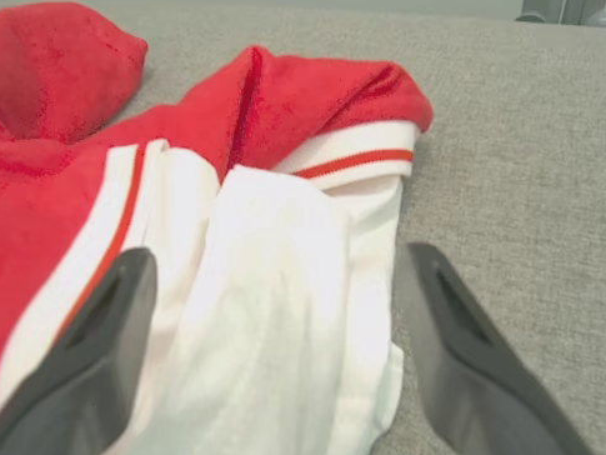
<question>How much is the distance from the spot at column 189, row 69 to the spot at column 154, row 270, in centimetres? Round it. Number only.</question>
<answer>22</answer>
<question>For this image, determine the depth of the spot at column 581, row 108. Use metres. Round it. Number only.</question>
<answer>0.26</answer>
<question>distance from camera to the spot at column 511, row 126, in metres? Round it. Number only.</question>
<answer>0.25</answer>
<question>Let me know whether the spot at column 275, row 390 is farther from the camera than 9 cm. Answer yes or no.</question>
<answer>yes</answer>
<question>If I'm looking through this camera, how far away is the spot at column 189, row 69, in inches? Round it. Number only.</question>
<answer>12</answer>
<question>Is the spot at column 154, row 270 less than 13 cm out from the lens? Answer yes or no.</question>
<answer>yes</answer>
